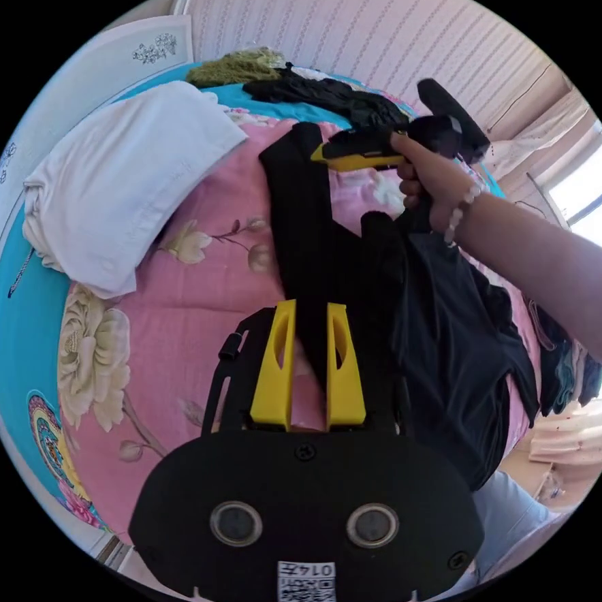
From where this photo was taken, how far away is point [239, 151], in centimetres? Approximately 25.9 centimeters.
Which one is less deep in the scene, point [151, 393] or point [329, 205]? Pretty sure it's point [151, 393].
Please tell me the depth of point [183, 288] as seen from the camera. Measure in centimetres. Looks like 19.1 centimeters.
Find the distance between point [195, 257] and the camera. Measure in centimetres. I'd say 20.2 centimeters.
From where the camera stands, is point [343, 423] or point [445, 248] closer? Point [343, 423] is the nearer one.
